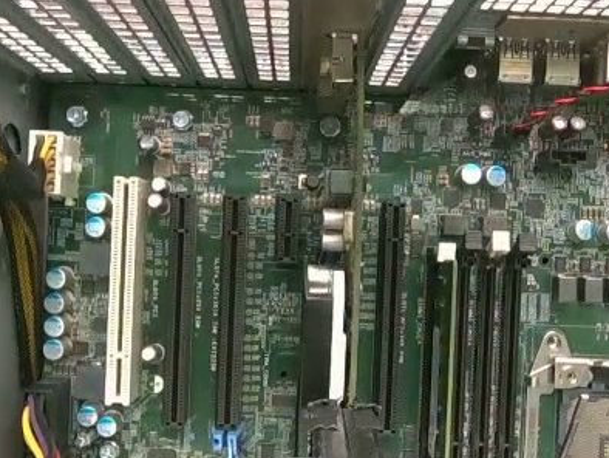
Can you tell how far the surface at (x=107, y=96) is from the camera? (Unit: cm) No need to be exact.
24 centimetres or so.
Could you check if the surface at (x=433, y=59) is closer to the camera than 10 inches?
Yep
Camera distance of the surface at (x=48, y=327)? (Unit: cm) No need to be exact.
Approximately 23 centimetres.
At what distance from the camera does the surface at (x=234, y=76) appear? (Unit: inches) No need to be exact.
I'd estimate 9 inches.
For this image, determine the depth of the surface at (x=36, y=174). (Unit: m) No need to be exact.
Close to 0.19 metres.
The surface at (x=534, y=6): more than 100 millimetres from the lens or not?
Yep
